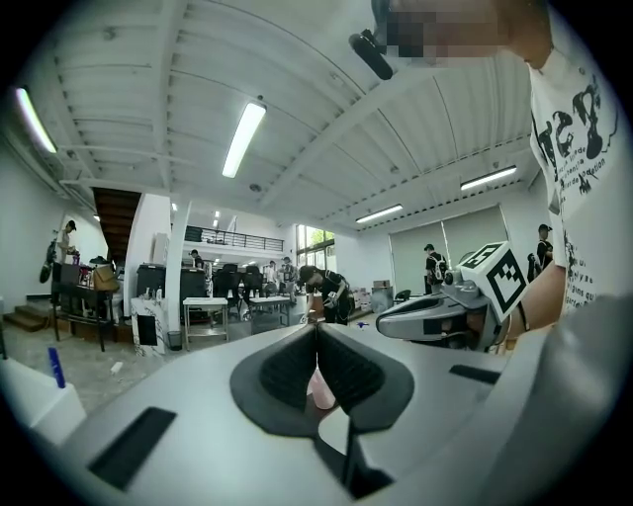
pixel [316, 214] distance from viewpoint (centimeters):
468
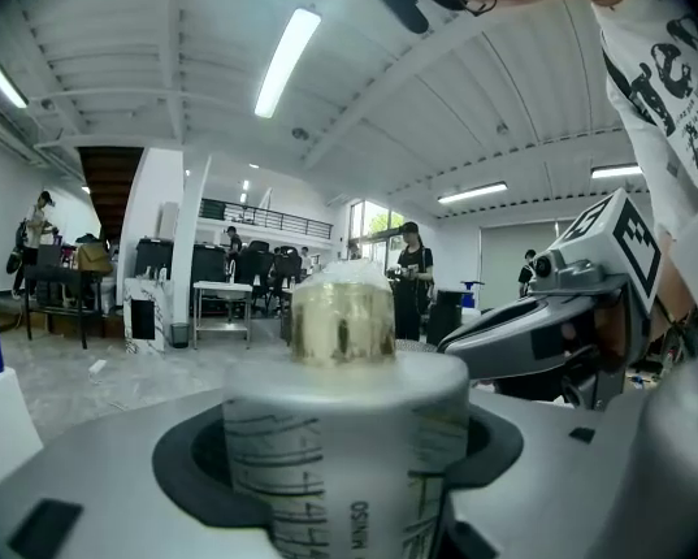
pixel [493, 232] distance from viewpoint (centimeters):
469
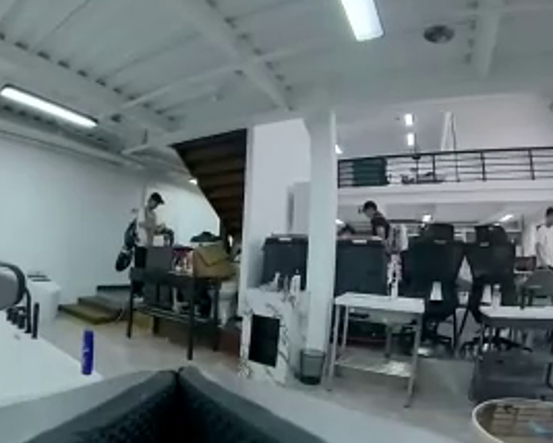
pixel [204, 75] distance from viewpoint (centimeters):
309
